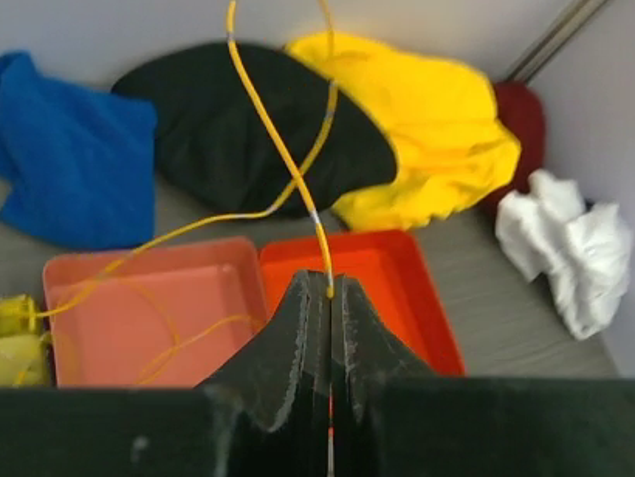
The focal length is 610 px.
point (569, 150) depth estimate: 0.845 m
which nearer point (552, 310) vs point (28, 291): point (28, 291)
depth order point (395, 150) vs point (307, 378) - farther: point (395, 150)
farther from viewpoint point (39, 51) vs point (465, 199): point (465, 199)
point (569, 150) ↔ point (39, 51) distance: 0.681 m
